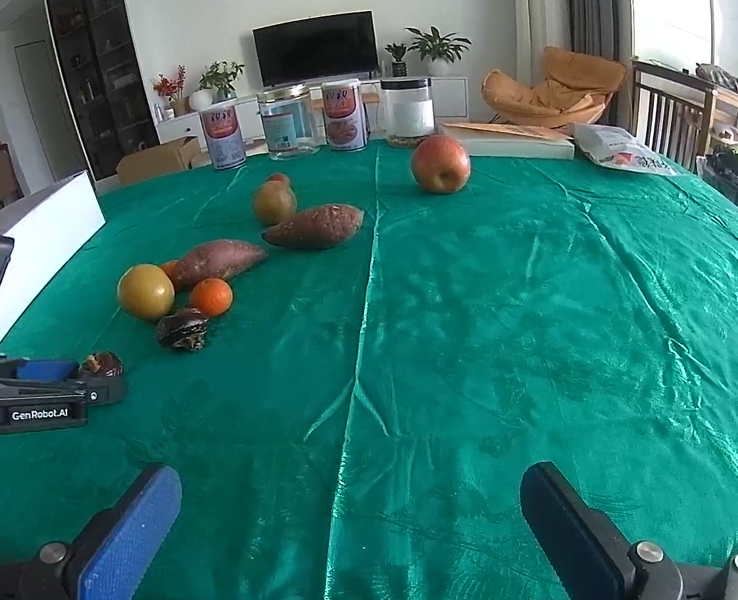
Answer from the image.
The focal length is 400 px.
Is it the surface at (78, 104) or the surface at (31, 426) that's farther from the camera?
the surface at (78, 104)

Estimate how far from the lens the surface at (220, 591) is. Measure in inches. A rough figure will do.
5in

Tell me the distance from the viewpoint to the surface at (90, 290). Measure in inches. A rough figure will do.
15in

